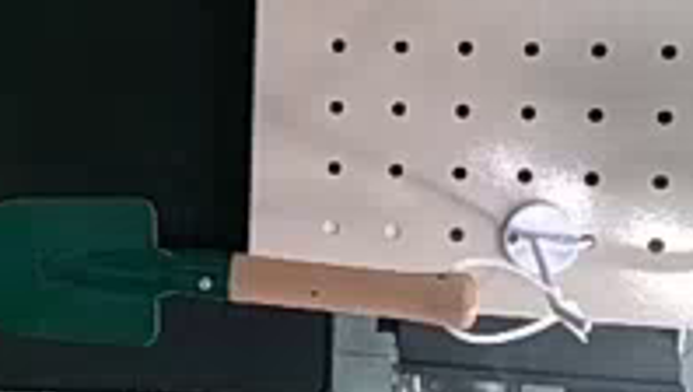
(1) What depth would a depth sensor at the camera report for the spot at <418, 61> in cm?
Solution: 35.3
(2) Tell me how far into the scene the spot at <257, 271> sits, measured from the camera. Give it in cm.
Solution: 28.2
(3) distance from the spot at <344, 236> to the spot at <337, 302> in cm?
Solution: 9.1
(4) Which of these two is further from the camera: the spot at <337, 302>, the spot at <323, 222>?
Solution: spot at <323, 222>
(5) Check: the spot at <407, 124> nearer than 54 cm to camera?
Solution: Yes
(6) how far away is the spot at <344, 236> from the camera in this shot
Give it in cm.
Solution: 36.6
